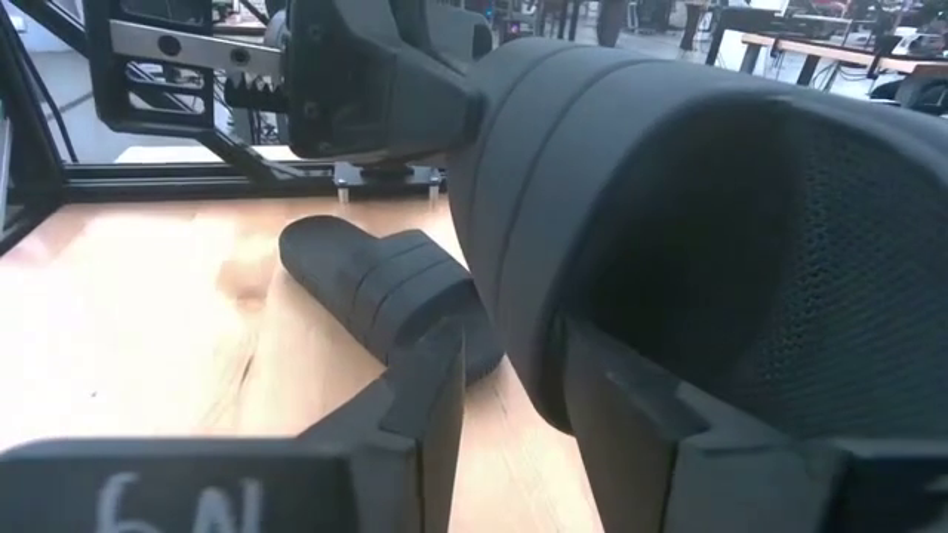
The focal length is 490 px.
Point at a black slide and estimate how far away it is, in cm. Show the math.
Position in the image: (390, 283)
Edges: (353, 337), (438, 246)
Span in the image = √((438 - 353)² + (337 - 246)²) = 125 px
Real span ≈ 9.1 cm
Distance = focal length · real span / span in the image = 490 · 9.1 / 125 = 35.7 cm
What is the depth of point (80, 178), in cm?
52.1
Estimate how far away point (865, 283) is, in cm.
9.2
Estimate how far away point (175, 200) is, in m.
0.538
